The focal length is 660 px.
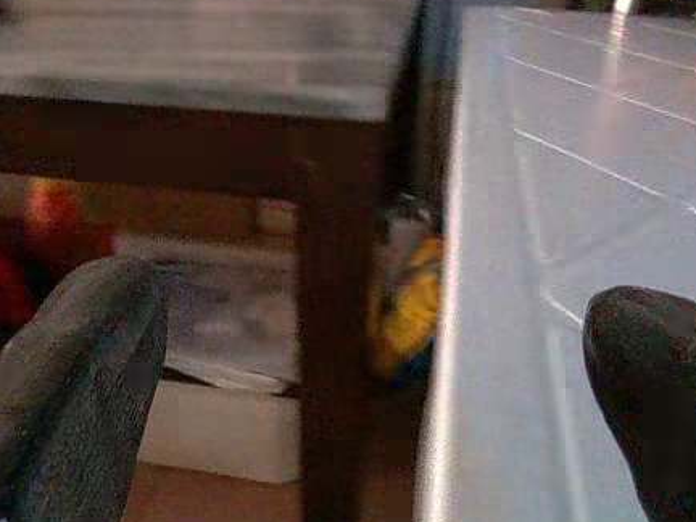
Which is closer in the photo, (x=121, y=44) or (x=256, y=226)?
(x=121, y=44)

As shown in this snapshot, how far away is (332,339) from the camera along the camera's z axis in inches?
21.55

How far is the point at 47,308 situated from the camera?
0.080 m

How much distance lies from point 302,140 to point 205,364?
0.500 meters

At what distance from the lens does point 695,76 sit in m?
0.458

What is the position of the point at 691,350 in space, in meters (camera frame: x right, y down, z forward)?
(0.041, 0.011, 0.078)

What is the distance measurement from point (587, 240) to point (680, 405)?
0.599 feet

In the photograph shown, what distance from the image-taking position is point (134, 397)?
0.084 meters

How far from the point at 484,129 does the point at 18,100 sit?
32.2cm

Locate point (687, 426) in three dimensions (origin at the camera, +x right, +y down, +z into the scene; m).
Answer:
(0.039, 0.019, 0.076)

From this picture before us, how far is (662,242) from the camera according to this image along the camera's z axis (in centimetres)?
25.0

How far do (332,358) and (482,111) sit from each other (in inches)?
10.38

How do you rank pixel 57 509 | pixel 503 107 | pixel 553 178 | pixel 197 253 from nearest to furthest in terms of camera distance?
1. pixel 57 509
2. pixel 553 178
3. pixel 503 107
4. pixel 197 253

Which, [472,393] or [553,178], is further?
[553,178]

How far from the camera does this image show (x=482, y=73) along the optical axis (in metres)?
0.452

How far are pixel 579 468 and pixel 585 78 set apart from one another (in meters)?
0.356

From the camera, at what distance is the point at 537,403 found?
0.575 feet

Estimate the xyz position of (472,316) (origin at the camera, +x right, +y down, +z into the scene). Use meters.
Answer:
(0.040, 0.018, 0.208)

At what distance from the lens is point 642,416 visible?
8.6cm

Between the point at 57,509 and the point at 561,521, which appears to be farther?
the point at 561,521

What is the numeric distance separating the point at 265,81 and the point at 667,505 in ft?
1.261

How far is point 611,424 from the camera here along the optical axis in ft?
0.318

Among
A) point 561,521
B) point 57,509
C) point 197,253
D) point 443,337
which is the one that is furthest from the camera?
point 197,253
